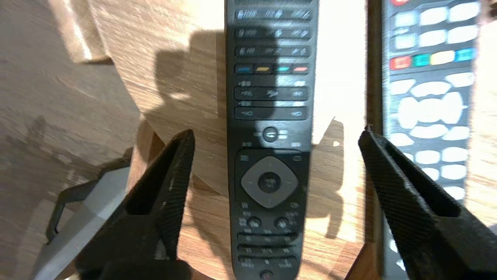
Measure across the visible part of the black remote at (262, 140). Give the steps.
Physical span ≈ 4.5 cm
Edge pixels: (227, 140), (311, 140)
Span in pixels = 311 - 227 = 84 px
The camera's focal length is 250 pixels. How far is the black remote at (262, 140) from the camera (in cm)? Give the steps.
Distance from the camera = focal length · physical span / span in pixels = 250 · 4.5 / 84 = 13.4 cm
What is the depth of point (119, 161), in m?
0.85
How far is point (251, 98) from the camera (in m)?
0.12
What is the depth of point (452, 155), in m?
0.15
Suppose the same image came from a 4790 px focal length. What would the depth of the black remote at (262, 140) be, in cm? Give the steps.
Distance from the camera = focal length · physical span / span in pixels = 4790 · 4.5 / 84 = 256.6 cm
